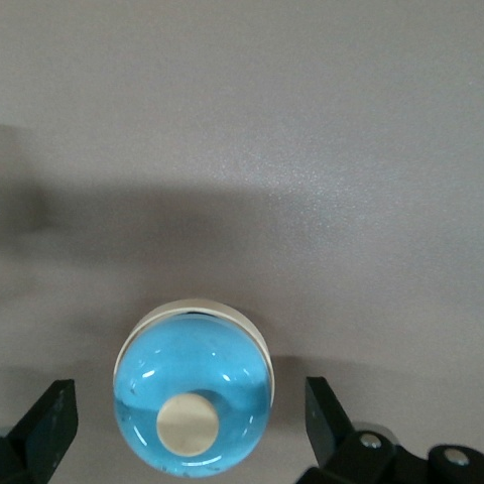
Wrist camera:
### How big is the sideways gap from the hand to the bell at <194, 402>, and which way?
0.003 metres right.

### At what distance from the camera does the bell at <194, 402> appear?
A) 0.125 metres
B) 0.268 metres
A) 0.125 metres

